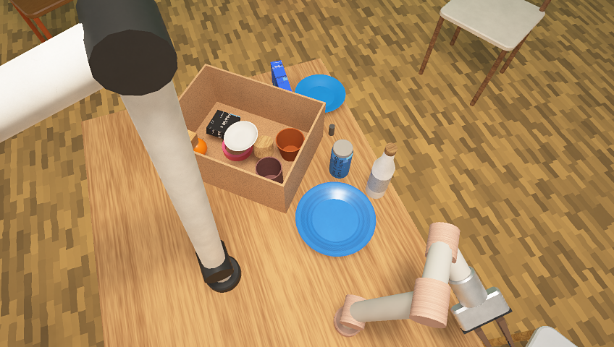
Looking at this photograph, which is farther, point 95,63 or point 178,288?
point 178,288

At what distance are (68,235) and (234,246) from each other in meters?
1.257

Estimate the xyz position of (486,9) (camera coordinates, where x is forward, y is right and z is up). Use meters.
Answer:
(2.004, 0.984, 0.901)

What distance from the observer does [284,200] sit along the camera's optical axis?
3.268 ft

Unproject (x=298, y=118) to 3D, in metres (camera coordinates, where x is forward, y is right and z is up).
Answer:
(1.168, -0.027, 0.177)

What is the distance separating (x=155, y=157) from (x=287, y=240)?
628mm

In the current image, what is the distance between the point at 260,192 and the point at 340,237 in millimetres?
259

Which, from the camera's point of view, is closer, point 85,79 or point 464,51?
point 85,79

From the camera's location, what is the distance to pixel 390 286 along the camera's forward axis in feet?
3.191

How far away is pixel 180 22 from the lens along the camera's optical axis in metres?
2.604

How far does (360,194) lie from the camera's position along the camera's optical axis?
108.6 centimetres

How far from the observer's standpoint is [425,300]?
544 mm

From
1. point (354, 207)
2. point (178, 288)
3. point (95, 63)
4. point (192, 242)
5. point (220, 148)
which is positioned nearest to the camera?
point (95, 63)

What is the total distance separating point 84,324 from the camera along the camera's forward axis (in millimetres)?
1605

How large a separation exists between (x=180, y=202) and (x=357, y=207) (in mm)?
628

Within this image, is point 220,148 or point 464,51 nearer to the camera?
point 220,148

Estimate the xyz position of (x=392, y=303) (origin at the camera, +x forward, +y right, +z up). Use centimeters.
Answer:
(62.7, 14.6, -22.4)

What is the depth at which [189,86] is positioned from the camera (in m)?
1.088

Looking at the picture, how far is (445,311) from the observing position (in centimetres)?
54.1

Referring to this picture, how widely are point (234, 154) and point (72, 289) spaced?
115.3cm

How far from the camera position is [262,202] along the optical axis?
1073 mm

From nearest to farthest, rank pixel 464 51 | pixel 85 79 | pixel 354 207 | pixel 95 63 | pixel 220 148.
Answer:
pixel 95 63 < pixel 85 79 < pixel 354 207 < pixel 220 148 < pixel 464 51

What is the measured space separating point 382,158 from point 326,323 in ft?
1.453
